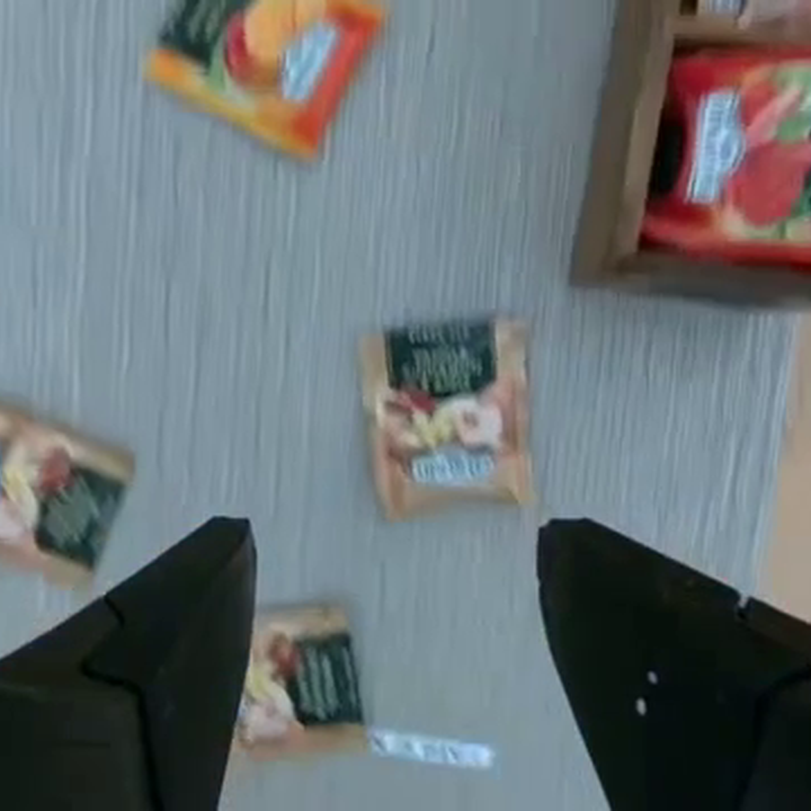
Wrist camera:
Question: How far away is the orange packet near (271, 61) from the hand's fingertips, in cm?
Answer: 24.5

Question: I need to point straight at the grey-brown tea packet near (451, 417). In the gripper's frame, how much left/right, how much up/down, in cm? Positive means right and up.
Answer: (4.1, -5.4)

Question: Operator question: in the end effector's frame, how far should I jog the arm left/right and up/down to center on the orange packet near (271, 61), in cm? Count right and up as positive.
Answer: (-3.3, 8.4)

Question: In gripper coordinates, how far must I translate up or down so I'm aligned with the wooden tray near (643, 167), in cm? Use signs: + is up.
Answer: 4.6

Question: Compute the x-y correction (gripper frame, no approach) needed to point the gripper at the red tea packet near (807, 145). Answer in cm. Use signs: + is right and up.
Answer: (13.9, 5.4)

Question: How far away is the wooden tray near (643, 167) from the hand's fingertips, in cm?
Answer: 18.9

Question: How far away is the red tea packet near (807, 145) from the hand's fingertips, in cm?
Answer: 20.8

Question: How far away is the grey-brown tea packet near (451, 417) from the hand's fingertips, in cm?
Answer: 19.9

